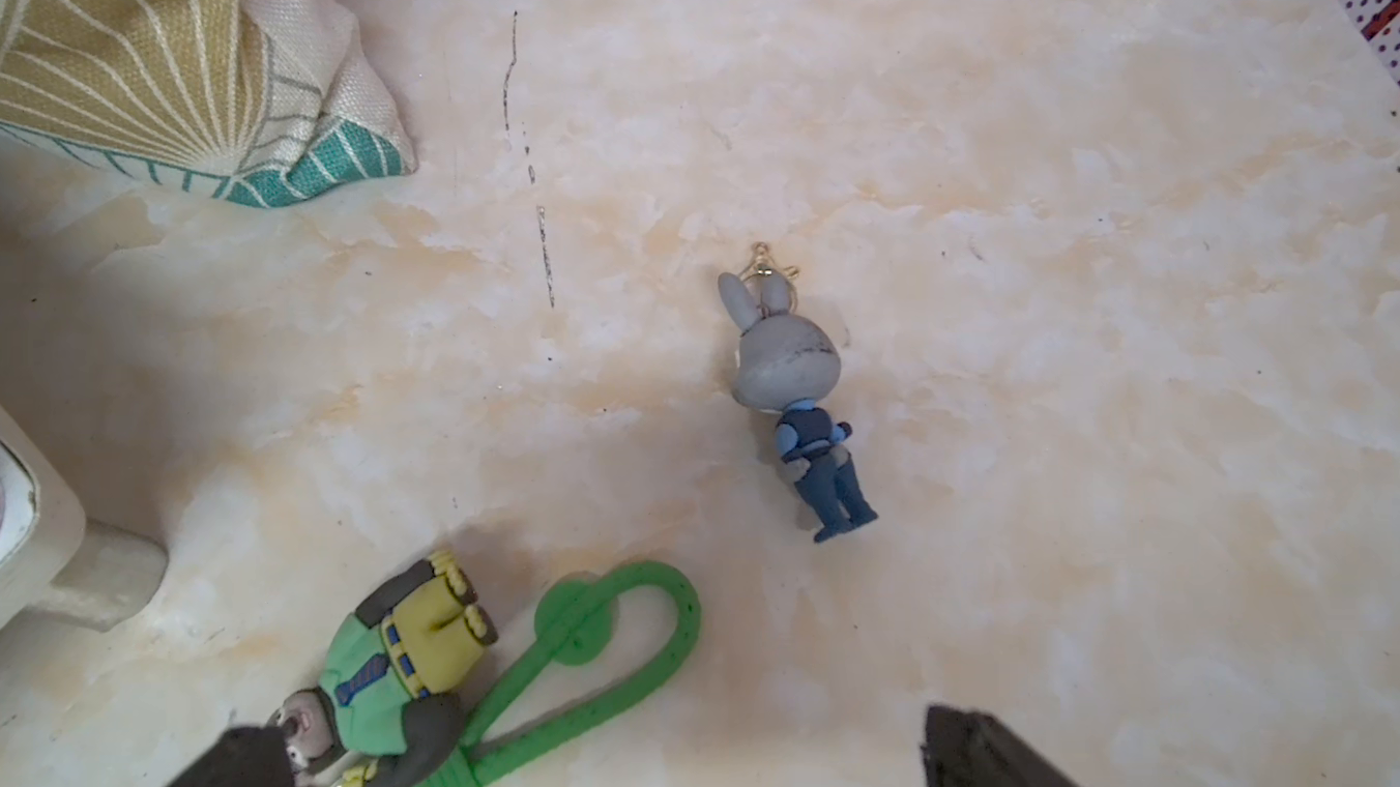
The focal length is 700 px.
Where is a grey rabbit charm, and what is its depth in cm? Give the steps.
Location: (786, 367)
Edge pixels: (730, 273), (867, 524)
Size in the image = sqrt((867 - 730)^2 + (524 - 273)^2) = 286 px
Real size: about 8.4 cm
Distance = focal length * real size / size in the image = 700 * 8.4 / 286 = 20.6 cm
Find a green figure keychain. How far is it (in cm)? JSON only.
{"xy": [413, 638], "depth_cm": 18.7}
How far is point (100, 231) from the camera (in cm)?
27.4
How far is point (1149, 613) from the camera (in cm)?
20.4
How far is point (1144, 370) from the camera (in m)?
0.237
